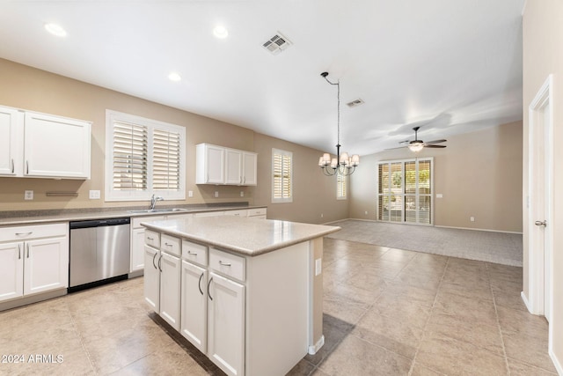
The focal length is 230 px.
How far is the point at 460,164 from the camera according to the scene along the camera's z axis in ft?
24.6

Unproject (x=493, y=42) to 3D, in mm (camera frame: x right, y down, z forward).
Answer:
(2695, -1849, 2898)

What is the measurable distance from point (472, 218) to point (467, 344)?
707cm

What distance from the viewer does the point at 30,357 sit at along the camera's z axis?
1708mm

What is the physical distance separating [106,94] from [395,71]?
171 inches

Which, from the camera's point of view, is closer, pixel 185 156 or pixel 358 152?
pixel 185 156

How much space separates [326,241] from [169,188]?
3.67 metres

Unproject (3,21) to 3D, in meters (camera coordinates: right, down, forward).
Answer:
(-2.68, -1.60, 2.19)

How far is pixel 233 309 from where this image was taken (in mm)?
1383

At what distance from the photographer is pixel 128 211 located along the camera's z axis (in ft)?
11.3

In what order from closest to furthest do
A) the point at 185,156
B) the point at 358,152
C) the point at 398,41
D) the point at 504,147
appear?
the point at 398,41
the point at 185,156
the point at 504,147
the point at 358,152

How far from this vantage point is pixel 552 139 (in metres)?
1.75

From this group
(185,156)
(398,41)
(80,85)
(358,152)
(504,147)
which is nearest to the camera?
(398,41)

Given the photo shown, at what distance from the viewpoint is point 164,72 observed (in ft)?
10.2

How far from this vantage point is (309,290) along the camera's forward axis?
175 centimetres

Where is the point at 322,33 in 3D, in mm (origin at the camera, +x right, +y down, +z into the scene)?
(451, -1698, 2510)

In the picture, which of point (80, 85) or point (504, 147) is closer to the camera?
point (80, 85)

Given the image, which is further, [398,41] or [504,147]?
[504,147]

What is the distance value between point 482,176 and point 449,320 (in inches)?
273

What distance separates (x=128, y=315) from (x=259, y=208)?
311 centimetres

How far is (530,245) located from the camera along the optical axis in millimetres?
2365

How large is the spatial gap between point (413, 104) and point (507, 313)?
372 cm

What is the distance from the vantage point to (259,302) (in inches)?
53.8
